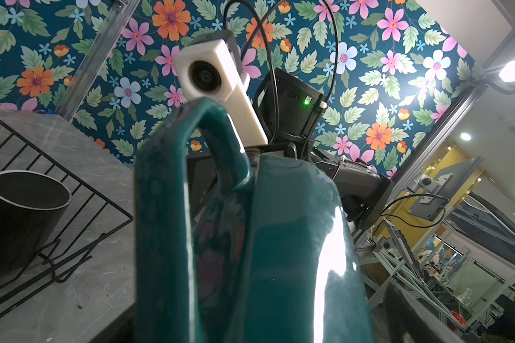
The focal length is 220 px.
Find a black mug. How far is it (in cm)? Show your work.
Position in the image: (23, 202)
Edges: (22, 170), (22, 266)
Size in pixels = 266 - 170 = 96 px
Real size ≈ 12.3 cm
Depth = focal length * real size / size in pixels = 220 * 12.3 / 96 = 28.2 cm
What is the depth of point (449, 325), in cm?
6.8
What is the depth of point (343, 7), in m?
0.687
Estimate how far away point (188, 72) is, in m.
0.148
